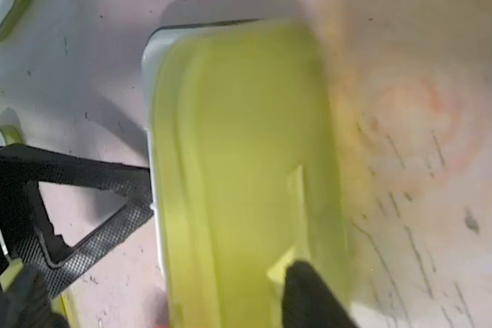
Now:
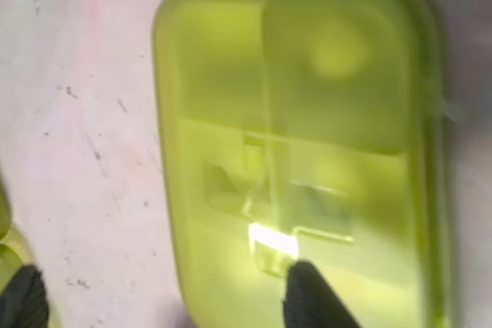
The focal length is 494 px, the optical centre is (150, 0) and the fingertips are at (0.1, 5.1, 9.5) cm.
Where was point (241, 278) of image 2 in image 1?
[207, 267]
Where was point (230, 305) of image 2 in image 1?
[200, 290]
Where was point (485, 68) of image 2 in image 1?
[338, 91]
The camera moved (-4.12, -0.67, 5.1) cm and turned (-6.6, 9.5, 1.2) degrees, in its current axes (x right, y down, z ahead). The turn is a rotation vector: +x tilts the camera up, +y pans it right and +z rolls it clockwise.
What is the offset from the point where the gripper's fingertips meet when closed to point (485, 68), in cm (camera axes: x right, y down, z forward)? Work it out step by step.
Same point in image 1: (338, 91)
Lens distortion: small
With the camera's turn undone = (338, 91) rotated by (6.6, -9.5, -1.2) degrees = (248, 27)
Shift in x = 248 - 485 = -237 px
Pixels from centre = 248 - 150 = 98 px
Depth = (focal length * move right - pixels from centre * move ahead) / shift = (494 * (-4.12) - 98 * 5.1) / (-237) = (-2035.28 - 499.8) / (-237) = -2535.08 / (-237) = 10.7 cm
Right of the camera = (x - centre x) * depth / focal length = (485 - 150) * 10.7 / 494 = 7.3 cm
Down from the camera = (y - centre y) * depth / focal length = (68 - 0) * 10.7 / 494 = 1.5 cm
Offset = (right, down, depth) - fingertips = (7.3, 1.5, 10.7) - (0.1, 5.1, 9.5) = (7.2, -3.6, 1.2) cm
Would the fingertips close on that exact spot? no
